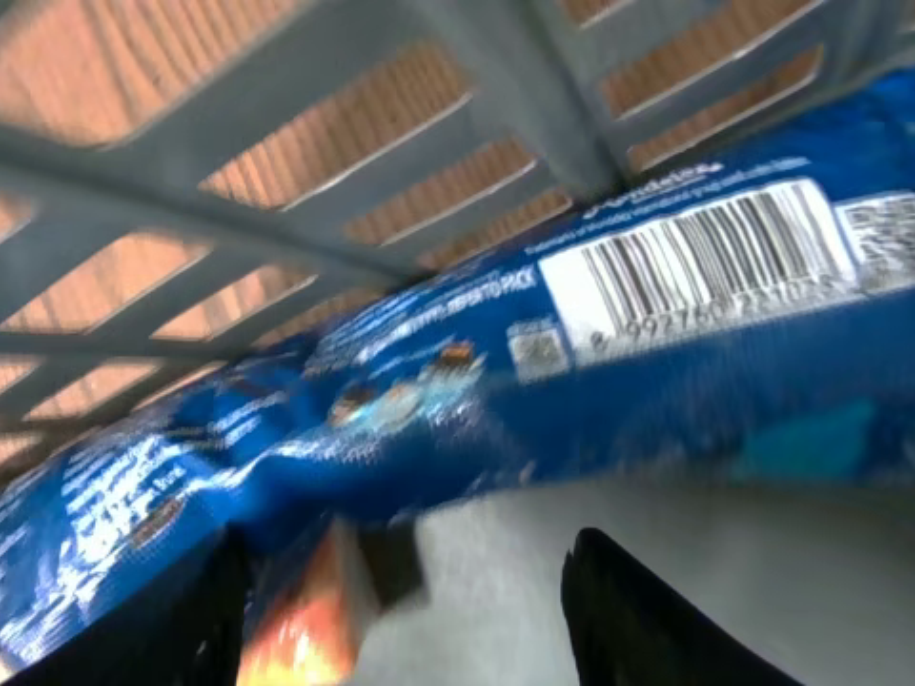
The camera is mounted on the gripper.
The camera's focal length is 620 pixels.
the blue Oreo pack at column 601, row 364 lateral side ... right
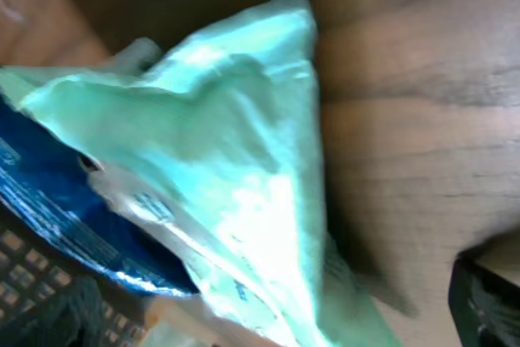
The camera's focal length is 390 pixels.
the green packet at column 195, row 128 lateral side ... left
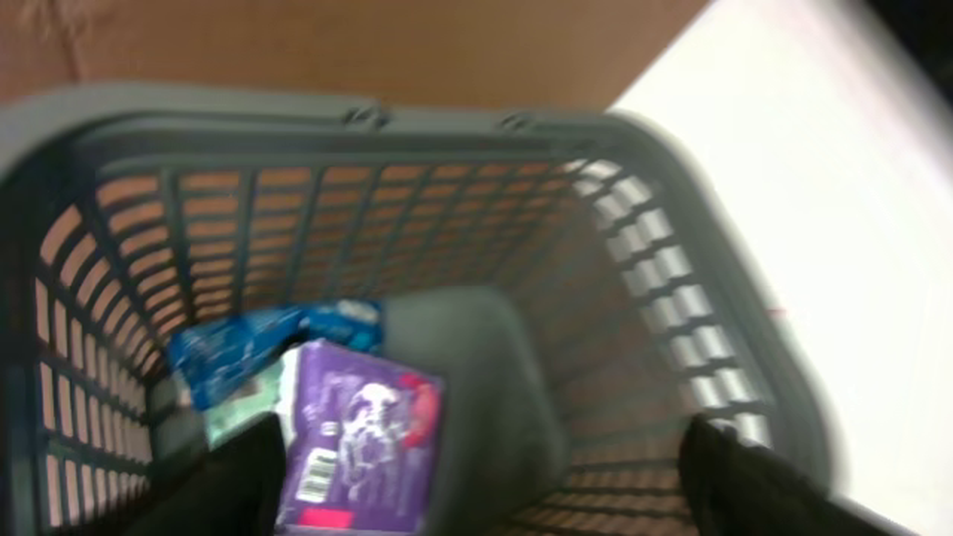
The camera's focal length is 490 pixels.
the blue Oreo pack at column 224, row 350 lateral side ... left
